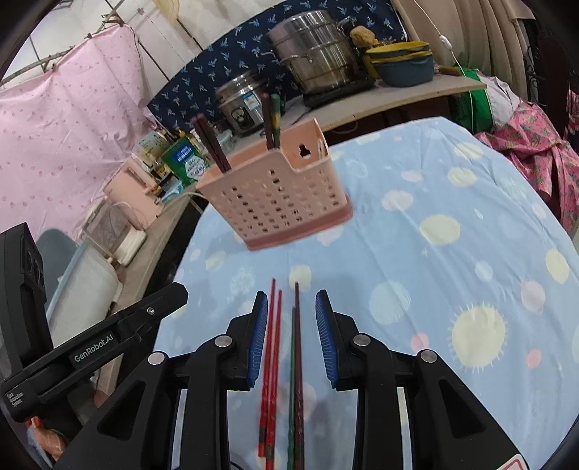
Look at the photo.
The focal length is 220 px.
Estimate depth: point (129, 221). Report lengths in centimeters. Approximately 66.4cm.
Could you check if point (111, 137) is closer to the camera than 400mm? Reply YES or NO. NO.
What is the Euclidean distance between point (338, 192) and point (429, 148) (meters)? Approximately 0.222m.
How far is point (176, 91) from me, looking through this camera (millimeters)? Approximately 914mm.
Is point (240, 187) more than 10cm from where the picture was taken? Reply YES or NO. YES.
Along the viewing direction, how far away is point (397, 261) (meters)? Approximately 0.236m.
